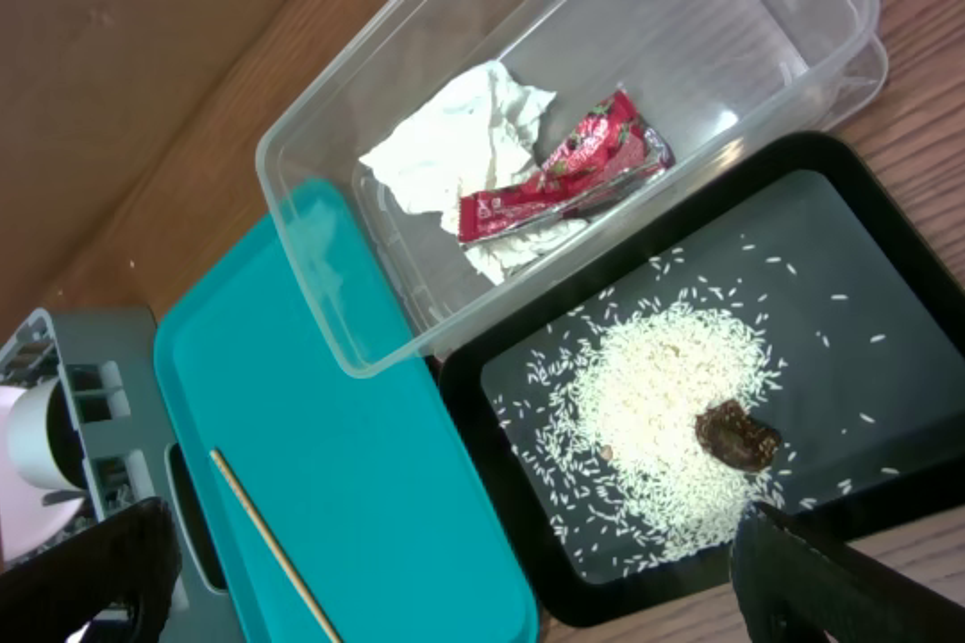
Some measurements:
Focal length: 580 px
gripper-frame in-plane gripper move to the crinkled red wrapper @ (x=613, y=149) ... 3.8 inches right, 0.8 inches up
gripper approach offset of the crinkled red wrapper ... 11.4 inches
